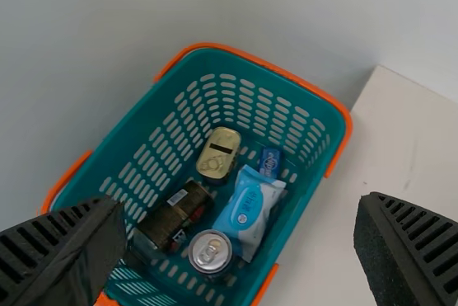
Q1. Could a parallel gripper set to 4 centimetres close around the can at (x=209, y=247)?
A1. nope

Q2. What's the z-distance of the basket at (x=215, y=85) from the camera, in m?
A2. about 0.539 metres

